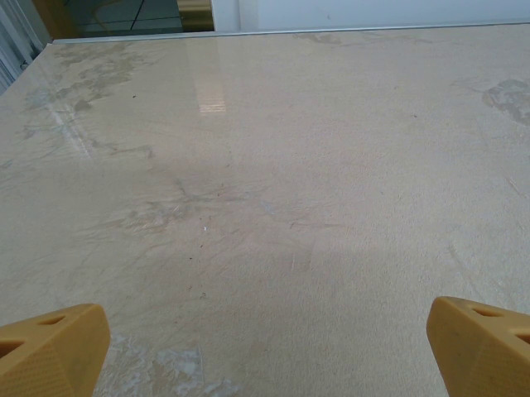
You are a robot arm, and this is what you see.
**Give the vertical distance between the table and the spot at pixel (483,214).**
0.0 cm

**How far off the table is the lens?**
16.6 cm

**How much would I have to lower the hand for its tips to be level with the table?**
7.2 cm

